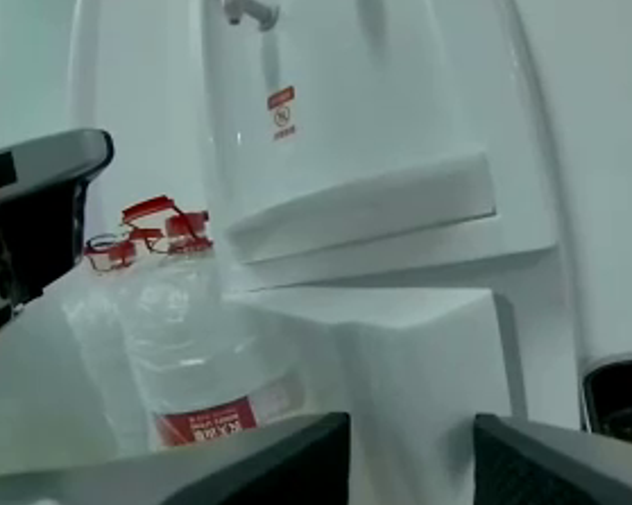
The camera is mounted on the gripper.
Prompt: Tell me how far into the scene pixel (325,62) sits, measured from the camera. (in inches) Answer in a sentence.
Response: In camera coordinates, pixel (325,62) has a depth of 10.6 in.

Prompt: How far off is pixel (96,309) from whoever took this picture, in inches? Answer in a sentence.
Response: The distance from the camera to pixel (96,309) is 21.2 in.

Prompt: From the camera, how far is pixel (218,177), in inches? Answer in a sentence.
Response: The camera sees pixel (218,177) at a depth of 13.2 in.

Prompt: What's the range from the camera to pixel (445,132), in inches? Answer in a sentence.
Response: The depth of pixel (445,132) is 8.2 in.

